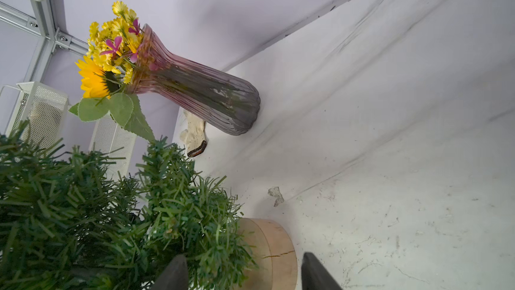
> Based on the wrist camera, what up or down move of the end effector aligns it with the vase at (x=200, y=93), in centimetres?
1.9 up
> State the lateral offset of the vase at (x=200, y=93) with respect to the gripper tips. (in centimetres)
7.1 left
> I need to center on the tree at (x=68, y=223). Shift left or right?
left
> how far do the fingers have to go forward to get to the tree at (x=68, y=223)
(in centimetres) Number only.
4.2
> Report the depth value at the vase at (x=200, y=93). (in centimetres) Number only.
32.8
